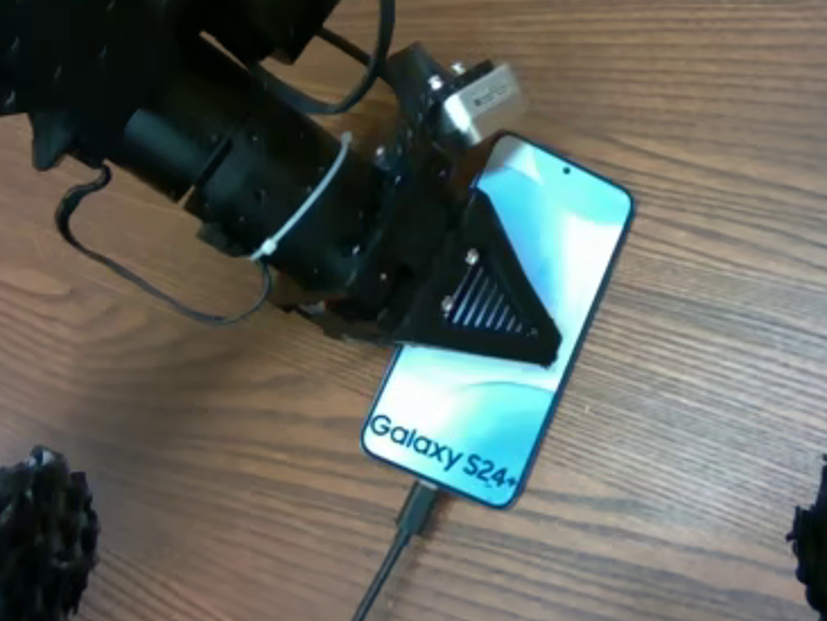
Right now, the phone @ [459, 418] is 24.2cm from the gripper tips.
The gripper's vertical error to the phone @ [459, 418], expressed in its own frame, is 14.5cm down.
